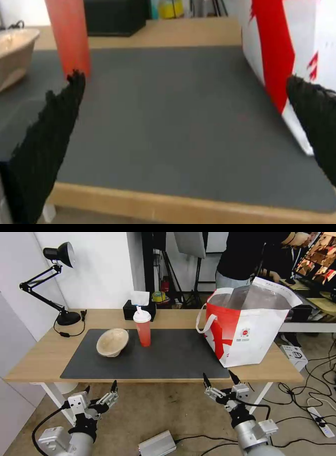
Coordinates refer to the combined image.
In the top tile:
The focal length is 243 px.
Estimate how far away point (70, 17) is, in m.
0.47
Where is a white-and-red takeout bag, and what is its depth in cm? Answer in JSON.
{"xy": [326, 1], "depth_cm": 23.0}
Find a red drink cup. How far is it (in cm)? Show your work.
Position in the image: (64, 22)
Edges: (48, 16), (84, 12)
Size in the image = √((84 − 48)² + (16 − 12)²) = 36 px
Actual size ≈ 6.8 cm
Distance from the camera = focal length × actual size / size in the image = 243 × 6.8 / 36 = 45.9 cm
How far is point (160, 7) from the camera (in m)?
1.14
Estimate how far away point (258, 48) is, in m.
0.32
